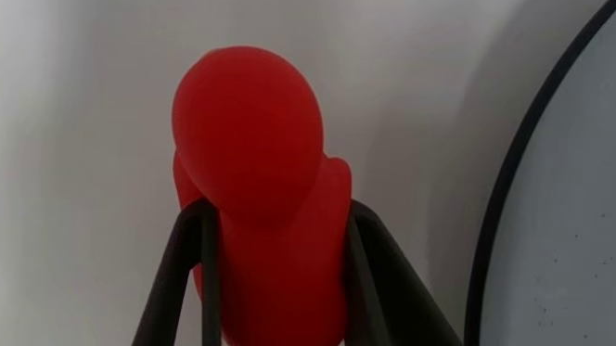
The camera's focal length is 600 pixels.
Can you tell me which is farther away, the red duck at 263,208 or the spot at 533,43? the spot at 533,43
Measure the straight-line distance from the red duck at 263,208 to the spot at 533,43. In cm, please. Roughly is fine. approximately 10 cm
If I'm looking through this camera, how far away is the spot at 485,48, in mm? approximately 161 mm
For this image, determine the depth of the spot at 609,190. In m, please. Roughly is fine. approximately 0.15 m
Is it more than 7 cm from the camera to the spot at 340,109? yes
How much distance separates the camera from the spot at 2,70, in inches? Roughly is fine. approximately 6 in
